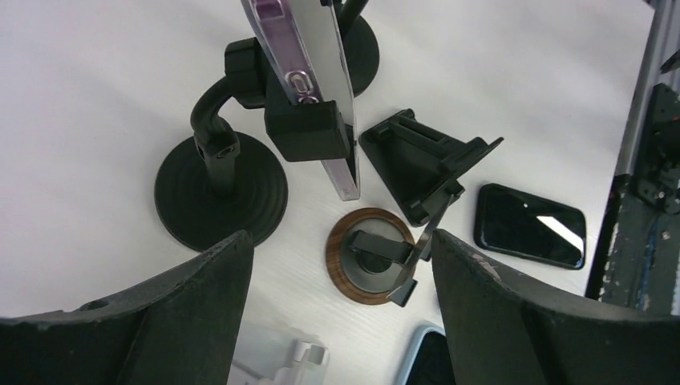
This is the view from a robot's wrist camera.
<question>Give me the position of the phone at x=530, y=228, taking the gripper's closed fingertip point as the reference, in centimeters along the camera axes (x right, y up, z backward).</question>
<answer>(21.2, -2.1, -24.3)</answer>
